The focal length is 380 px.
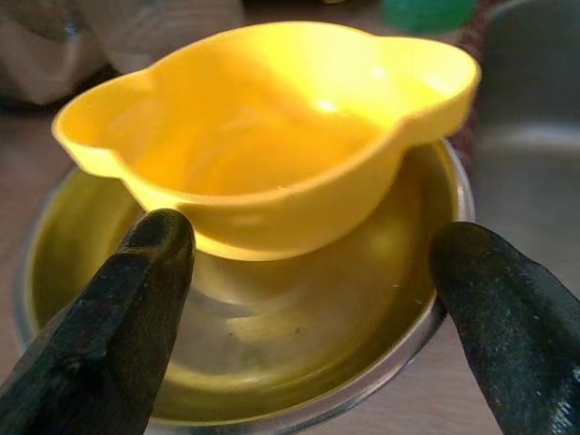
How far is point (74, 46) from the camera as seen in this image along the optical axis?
0.228m

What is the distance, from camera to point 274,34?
6.15 inches

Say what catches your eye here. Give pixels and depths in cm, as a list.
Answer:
- shiny metal bowl (398,299): 12.7 cm

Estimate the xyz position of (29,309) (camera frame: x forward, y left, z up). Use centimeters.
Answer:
(13.0, 9.1, -3.2)

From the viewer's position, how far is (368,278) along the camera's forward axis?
0.141m

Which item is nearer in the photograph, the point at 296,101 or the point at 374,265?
the point at 374,265

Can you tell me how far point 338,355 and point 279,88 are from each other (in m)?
0.112

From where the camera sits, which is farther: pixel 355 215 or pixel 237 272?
pixel 237 272

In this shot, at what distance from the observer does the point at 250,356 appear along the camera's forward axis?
13.1cm

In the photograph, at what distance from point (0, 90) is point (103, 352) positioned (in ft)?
0.852

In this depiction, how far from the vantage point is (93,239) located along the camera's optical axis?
0.527 ft

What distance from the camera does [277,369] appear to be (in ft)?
0.417

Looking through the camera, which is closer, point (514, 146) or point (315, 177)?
point (315, 177)

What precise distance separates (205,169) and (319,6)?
0.641 ft

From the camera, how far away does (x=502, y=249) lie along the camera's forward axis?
0.264ft

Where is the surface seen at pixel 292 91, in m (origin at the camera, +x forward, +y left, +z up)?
(0.165, -0.001, 0.055)

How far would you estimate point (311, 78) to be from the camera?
16.0cm

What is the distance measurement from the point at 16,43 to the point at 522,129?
0.396m
